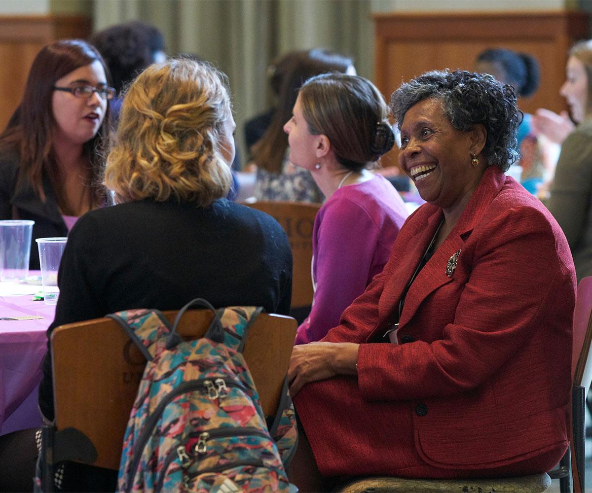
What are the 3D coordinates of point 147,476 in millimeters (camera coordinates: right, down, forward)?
(-248, 385, 2830)

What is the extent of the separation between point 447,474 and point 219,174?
2.64 ft

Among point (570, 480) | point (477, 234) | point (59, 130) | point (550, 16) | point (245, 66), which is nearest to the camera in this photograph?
point (477, 234)

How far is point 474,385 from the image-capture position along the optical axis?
136 inches

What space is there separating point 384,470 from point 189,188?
32.1 inches

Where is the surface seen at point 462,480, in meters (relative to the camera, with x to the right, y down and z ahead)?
(0.35, 0.49, 3.51)

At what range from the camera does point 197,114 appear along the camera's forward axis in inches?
129

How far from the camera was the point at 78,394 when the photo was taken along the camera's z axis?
296 centimetres

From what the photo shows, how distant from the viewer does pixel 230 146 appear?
11.6ft

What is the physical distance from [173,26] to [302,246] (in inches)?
316

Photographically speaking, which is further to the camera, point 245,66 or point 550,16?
point 245,66

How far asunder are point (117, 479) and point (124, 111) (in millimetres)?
729

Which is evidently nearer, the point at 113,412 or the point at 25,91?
the point at 113,412

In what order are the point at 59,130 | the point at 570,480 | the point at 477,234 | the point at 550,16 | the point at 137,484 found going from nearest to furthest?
the point at 137,484, the point at 477,234, the point at 570,480, the point at 59,130, the point at 550,16

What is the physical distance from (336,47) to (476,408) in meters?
9.90

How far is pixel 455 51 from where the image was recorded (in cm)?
1188

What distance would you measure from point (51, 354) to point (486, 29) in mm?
8938

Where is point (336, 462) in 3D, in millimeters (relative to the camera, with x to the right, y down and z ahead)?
(87, 463, 3623)

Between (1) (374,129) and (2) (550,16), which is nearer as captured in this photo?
(1) (374,129)

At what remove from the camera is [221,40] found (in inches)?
540

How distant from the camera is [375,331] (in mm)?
3998

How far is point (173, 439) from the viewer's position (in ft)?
9.14

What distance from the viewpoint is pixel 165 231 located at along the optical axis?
311 cm
